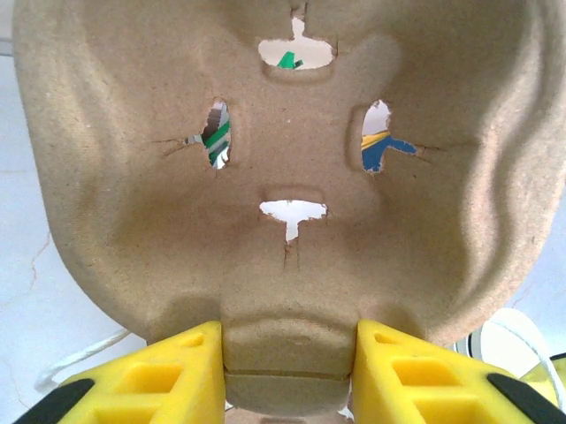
Of the pulp cup carrier @ 283,177 and point 83,15, which has the smaller depth?
Point 83,15.

Less than 200 mm from the camera: is that where point 199,328 is? (yes/no)
Yes.

What's the range from the camera to point 485,97 in millimeters?
About 69 mm.

